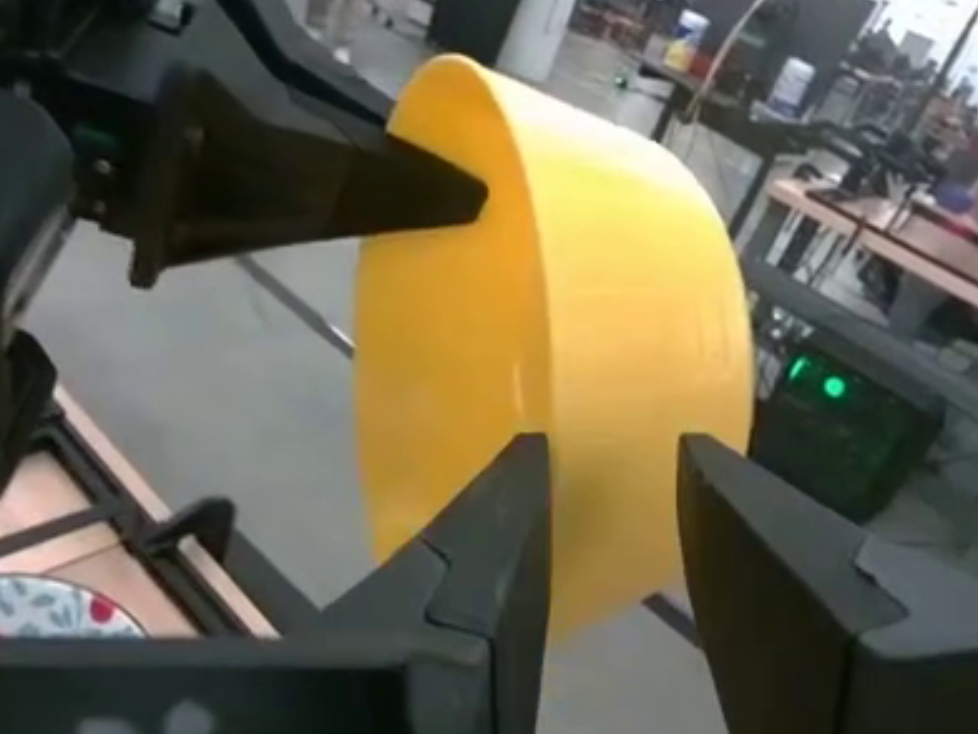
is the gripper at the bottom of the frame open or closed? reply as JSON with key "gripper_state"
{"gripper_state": "open"}
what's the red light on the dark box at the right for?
Can't tell its purpose, but it's green, not red.
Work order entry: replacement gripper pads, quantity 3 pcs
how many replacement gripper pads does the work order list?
The work order lists 3 pcs of replacement gripper pads.
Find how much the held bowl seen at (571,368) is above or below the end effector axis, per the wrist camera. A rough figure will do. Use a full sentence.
The vertical component of the held bowl seen at (571,368)'s offset from the gripper axis, in the wrist image, is 1cm up.
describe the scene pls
A dark robot arm at the upper left has its gripper on a yellow, bowl-like container, with the jaws of the camera's own gripper in the foreground. Part of a patterned dish sits on a wooden surface at the lower left. Behind is a cluttered workspace with a grey floor, tables and equipment.
